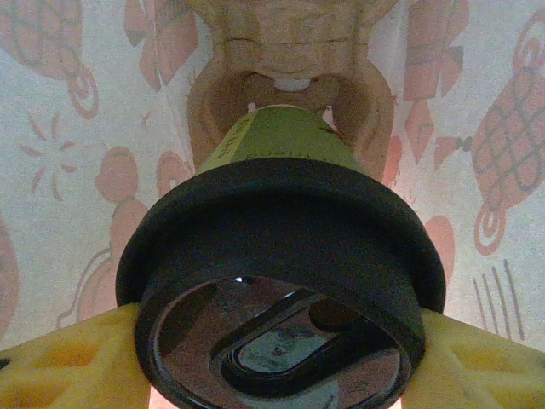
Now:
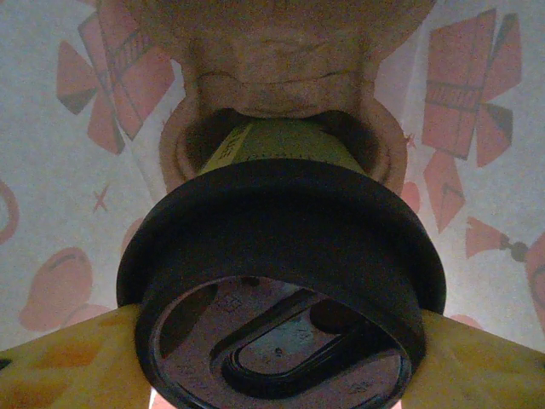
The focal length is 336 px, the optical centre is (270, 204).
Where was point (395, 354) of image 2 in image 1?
on the gripper
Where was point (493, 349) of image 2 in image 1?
on the gripper
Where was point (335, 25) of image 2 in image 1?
out of view
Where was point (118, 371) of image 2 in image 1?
on the gripper
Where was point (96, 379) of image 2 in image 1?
on the gripper
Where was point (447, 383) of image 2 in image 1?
on the gripper
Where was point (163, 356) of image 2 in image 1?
on the gripper
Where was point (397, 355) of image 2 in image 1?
on the gripper
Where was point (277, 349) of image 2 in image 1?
moved
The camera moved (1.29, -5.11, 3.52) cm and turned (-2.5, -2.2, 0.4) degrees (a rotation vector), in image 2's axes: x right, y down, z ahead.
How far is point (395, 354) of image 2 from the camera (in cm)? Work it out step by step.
In image 1: it moves with the camera, so can't triangulate
Depth by eye ≈ 7.3 cm
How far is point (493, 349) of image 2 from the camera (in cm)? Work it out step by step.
In image 1: it moves with the camera, so can't triangulate
Depth by eye ≈ 7.1 cm
